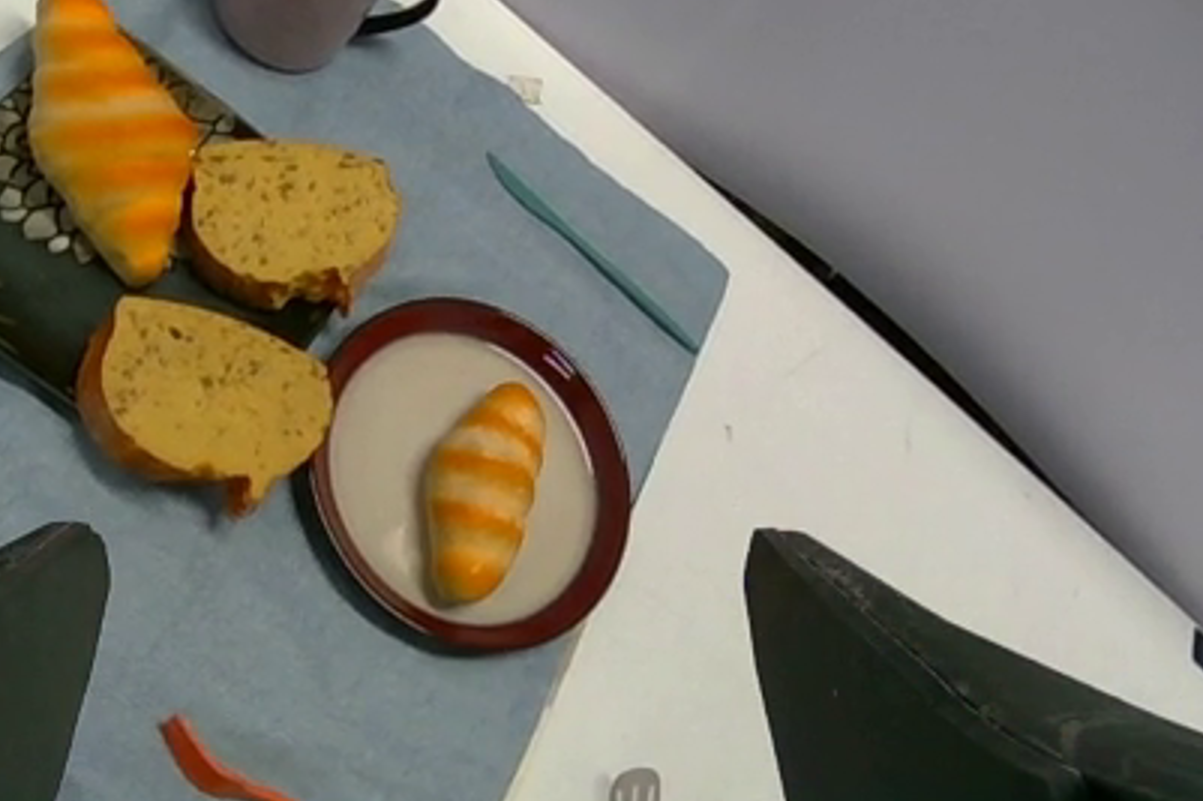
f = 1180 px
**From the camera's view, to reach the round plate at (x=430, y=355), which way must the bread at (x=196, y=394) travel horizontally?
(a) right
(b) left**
a

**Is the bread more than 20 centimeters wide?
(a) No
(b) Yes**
a

